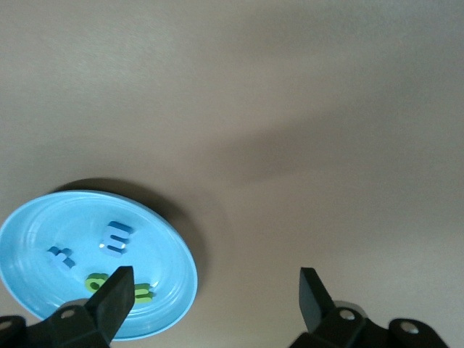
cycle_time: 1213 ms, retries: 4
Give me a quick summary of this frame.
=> A round blue dish holding a few small blue and green pieces sits on a plain greyish surface, with two black gripper fingers at the bottom edge.
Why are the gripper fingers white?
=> They aren't white, the gripper fingers are black.
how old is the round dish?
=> Can't tell from a photo.
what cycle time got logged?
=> 1213 ms
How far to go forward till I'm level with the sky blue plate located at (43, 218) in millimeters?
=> 113
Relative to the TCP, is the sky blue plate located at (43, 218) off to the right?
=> No.
